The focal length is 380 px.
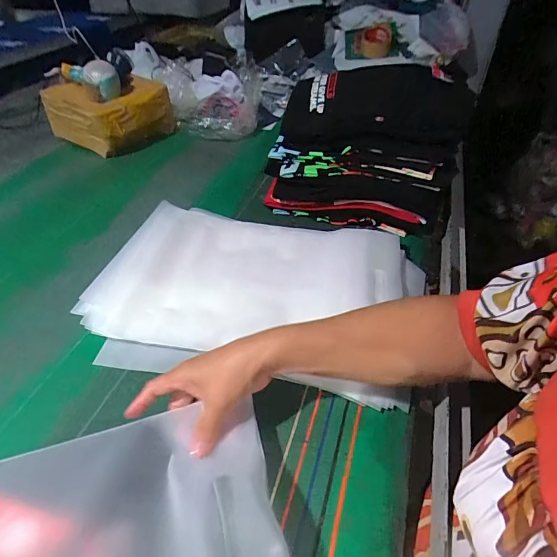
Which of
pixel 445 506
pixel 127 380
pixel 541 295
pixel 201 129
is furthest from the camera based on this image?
pixel 201 129

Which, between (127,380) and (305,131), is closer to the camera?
(127,380)

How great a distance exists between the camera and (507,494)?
0.828 feet

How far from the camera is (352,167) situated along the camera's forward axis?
60.9cm

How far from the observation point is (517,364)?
30.0 centimetres

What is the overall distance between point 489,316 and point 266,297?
0.980 ft

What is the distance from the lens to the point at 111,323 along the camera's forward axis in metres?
0.494

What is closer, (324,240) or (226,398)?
(226,398)

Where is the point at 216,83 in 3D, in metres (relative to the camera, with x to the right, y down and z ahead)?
(-0.168, -0.529, 1.045)

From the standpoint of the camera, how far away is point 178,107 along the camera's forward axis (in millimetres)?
1024

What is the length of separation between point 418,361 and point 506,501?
13.0 cm

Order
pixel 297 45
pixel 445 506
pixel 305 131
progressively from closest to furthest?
pixel 445 506 → pixel 305 131 → pixel 297 45

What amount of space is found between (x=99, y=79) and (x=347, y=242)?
67.1 cm

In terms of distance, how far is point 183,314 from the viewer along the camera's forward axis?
1.696 feet

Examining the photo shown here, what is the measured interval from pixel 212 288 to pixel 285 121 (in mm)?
317

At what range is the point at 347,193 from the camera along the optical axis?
0.635 metres

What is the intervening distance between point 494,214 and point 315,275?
35.0 centimetres

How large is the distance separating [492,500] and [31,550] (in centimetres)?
35.7

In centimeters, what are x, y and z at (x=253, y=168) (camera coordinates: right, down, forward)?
(-6.6, -29.5, 103.3)

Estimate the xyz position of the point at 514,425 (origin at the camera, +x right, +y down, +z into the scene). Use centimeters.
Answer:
(16.7, 10.4, 27.1)

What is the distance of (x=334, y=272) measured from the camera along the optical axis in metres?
0.551

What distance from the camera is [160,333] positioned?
19.39 inches

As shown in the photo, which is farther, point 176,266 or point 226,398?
point 176,266
